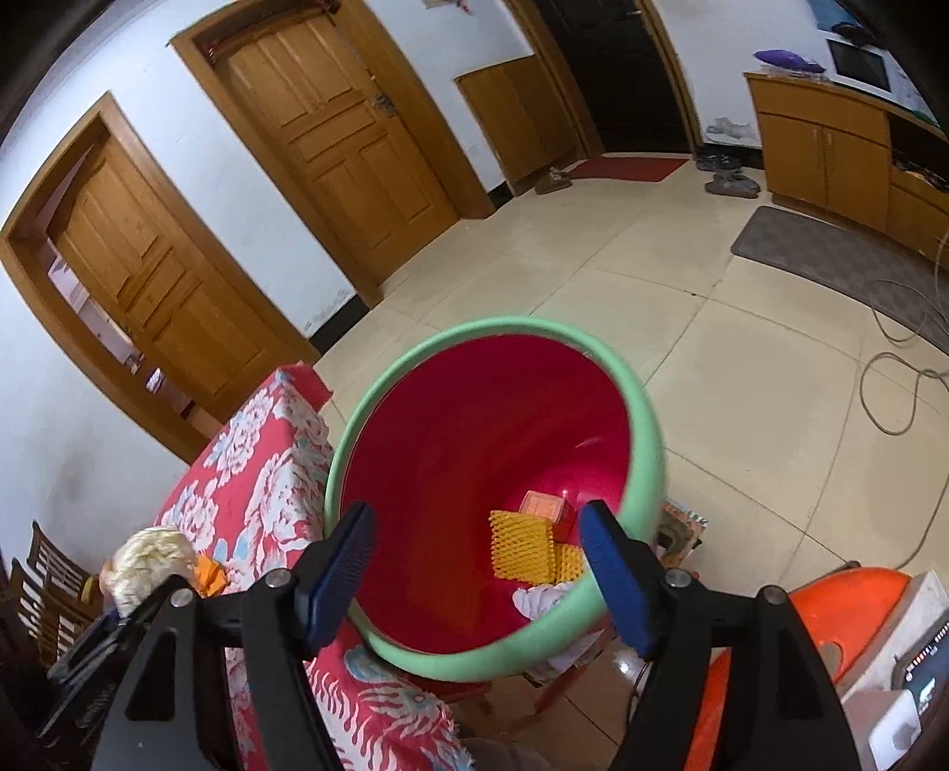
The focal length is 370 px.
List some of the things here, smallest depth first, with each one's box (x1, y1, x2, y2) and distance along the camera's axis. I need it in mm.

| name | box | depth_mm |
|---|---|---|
| crumpled white tissue | [512, 582, 602, 673] | 329 |
| orange box | [519, 490, 577, 543] | 382 |
| gray shoe | [705, 172, 761, 199] | 1069 |
| gray shoe | [696, 154, 742, 173] | 1245 |
| red doormat | [569, 157, 689, 183] | 1647 |

